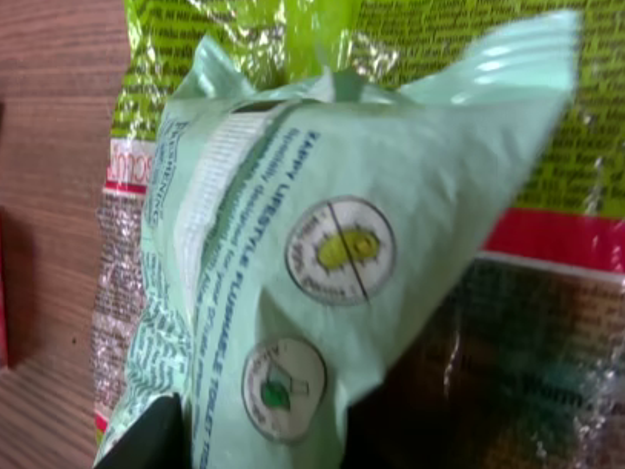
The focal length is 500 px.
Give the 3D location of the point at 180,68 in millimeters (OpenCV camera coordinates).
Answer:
(-35, -44, 129)

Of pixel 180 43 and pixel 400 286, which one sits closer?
pixel 400 286

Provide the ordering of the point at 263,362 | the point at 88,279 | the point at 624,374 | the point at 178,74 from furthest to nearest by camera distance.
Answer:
the point at 88,279 > the point at 178,74 > the point at 624,374 > the point at 263,362

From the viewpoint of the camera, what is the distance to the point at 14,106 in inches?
7.64

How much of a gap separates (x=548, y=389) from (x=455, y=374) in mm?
16

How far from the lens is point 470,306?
98mm

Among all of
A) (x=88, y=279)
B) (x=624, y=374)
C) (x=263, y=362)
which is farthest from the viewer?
(x=88, y=279)

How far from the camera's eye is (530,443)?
9.4 cm

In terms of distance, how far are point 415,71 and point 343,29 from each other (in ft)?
0.07

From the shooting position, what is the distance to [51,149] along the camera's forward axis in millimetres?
183

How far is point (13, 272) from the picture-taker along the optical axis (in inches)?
7.83

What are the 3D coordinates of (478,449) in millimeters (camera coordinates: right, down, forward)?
(31, 41, 99)

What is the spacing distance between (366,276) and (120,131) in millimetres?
98

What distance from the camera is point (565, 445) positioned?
0.09 m

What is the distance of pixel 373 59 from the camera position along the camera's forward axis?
0.11 meters

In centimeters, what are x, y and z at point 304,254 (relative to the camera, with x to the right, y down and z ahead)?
(-0.1, 0.3, 6.8)

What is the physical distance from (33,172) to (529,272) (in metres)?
0.18

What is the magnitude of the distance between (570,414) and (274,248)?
61mm

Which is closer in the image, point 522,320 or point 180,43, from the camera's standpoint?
point 522,320

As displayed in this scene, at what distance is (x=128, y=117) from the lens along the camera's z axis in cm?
13.4

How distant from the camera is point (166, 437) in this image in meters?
0.07

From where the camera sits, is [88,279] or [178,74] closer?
[178,74]
